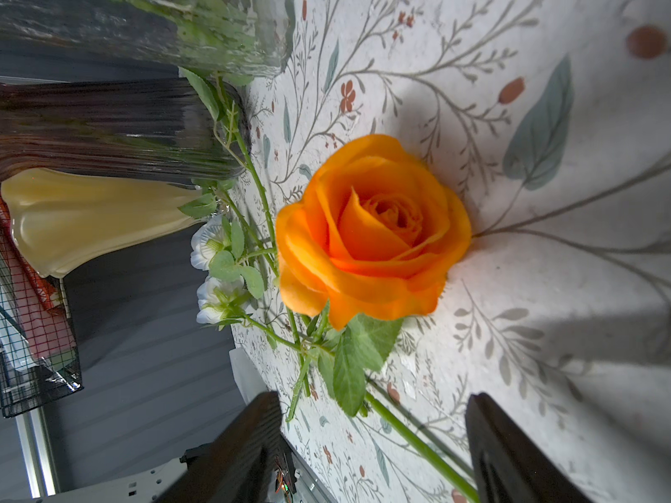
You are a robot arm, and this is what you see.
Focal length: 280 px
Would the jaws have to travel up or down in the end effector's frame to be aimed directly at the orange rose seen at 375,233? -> Up
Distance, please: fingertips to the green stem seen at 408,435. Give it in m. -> About 0.083 m
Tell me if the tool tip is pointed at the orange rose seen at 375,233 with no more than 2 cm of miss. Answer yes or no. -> No
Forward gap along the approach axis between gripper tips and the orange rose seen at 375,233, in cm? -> About 2.4 cm
